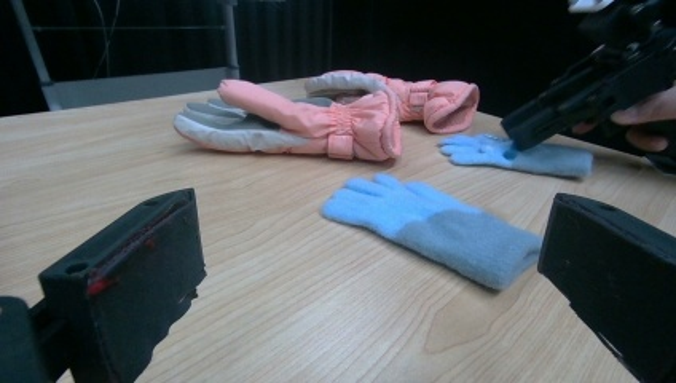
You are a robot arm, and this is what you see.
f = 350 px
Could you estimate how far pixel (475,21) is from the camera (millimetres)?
~846 millimetres.
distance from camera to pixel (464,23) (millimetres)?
~882 millimetres.
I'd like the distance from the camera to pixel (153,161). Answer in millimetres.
~298 millimetres.
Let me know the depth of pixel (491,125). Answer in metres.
~0.438 metres.
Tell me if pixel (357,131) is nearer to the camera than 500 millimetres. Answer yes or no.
Yes.
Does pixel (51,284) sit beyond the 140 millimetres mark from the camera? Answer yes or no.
No.
